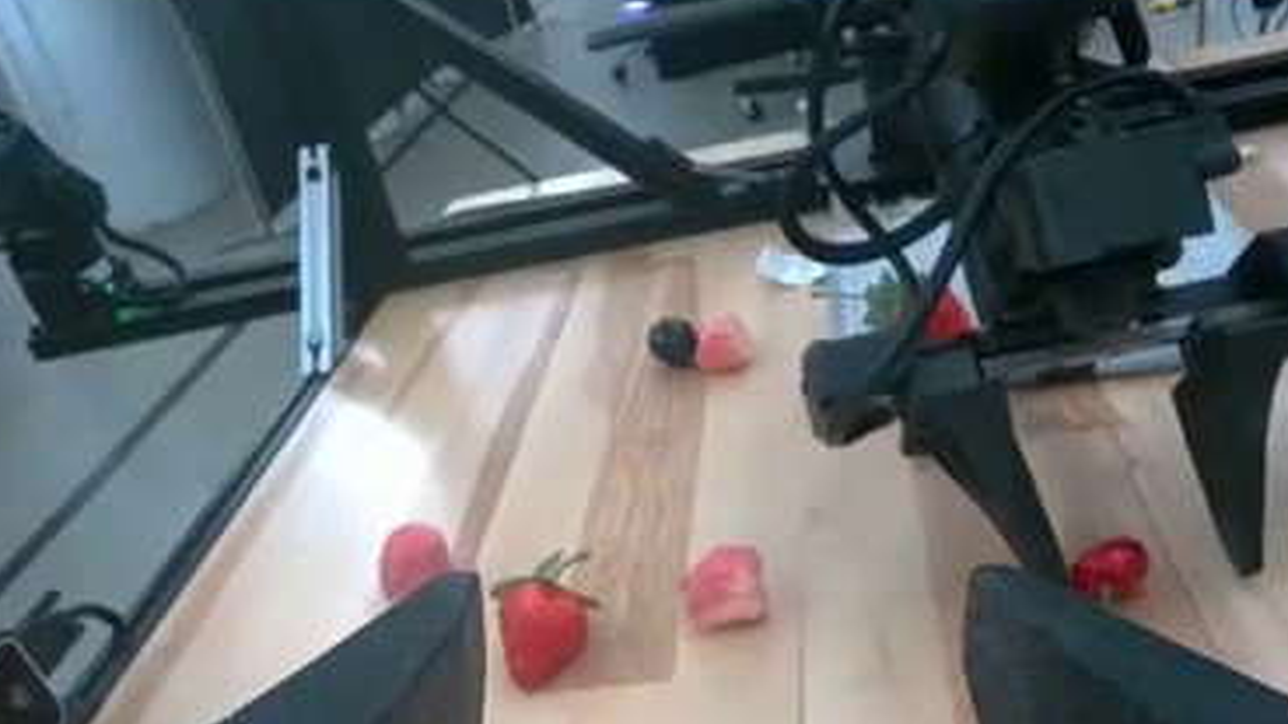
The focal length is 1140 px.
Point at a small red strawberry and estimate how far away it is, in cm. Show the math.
Pixel: (540, 613)
Endpoints: (538, 568), (559, 671)
Size in the image = sqrt((559 - 538)^2 + (671 - 568)^2) = 105 px
Actual size ≈ 3.6 cm
Depth = focal length * actual size / size in the image = 1140 * 3.6 / 105 = 39.1 cm
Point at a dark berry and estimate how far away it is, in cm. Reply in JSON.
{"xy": [673, 341], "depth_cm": 56.1}
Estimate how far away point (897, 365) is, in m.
0.353
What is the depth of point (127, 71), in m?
3.777
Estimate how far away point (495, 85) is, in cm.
69.2
